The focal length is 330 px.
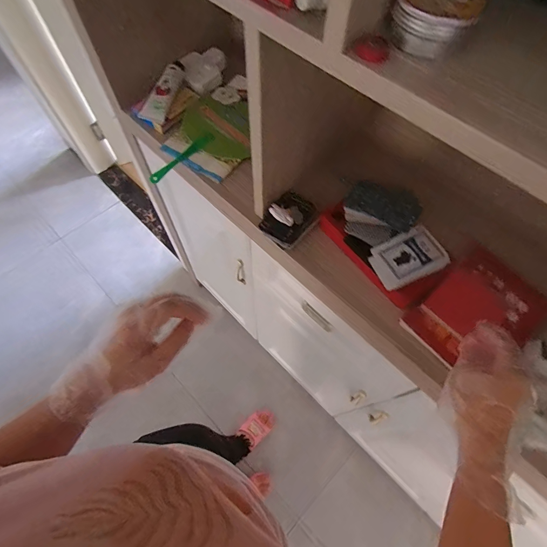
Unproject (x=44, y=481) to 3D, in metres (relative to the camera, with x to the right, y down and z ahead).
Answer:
(-0.148, 0.134, 0.213)

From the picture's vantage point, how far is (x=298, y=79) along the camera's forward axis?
40.0 cm

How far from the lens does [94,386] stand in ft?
1.029

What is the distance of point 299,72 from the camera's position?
39.1 cm

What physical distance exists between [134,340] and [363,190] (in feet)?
1.223

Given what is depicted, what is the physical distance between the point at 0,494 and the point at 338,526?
1.186 metres

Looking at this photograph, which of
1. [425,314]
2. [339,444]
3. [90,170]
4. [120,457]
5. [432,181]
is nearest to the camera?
[120,457]

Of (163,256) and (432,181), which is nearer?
(432,181)

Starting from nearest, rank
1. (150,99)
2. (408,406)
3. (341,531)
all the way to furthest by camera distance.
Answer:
(150,99) → (408,406) → (341,531)

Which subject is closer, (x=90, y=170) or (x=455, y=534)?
(x=455, y=534)

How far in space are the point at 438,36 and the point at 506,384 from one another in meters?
0.312

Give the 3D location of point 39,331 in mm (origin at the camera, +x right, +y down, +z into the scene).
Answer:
(-1101, 273, 1547)

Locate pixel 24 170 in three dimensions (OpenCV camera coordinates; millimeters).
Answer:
(-1565, -646, 2068)

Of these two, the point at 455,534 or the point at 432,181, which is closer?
the point at 455,534

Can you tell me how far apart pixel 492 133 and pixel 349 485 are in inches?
47.36

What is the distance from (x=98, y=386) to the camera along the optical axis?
1.028 ft

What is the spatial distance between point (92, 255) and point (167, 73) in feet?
3.952

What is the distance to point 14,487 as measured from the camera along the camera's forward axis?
20.5 cm

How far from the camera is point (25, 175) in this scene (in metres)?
2.078

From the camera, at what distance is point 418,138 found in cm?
51.9

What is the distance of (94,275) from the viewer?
1.600 m

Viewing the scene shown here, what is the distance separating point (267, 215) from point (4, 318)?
1.582 meters

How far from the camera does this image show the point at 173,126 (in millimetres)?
678
